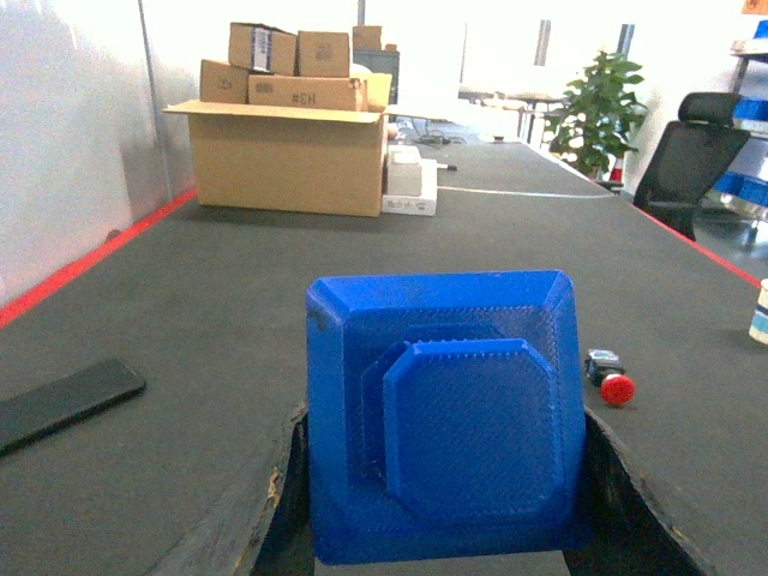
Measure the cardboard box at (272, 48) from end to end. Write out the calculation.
True size ≈ 15.1 cm
Edge pixels: (230, 45), (296, 51)
Size in pixels = √((296 - 230)² + (51 - 45)²) = 66 px
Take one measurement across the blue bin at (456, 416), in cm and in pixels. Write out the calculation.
True size ≈ 4.5 cm
Edge pixels: (308, 421), (583, 412)
Size in pixels = √((583 - 308)² + (421 - 412)²) = 275 px
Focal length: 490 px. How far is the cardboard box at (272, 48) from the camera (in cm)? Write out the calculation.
Distance = focal length · true size / size in pixels = 490 · 15.1 / 66 = 112.1 cm
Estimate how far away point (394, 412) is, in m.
0.069
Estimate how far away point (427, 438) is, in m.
0.071
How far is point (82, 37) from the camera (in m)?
0.891
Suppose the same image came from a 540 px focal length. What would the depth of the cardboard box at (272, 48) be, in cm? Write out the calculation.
Distance = focal length · true size / size in pixels = 540 · 15.1 / 66 = 123.5 cm
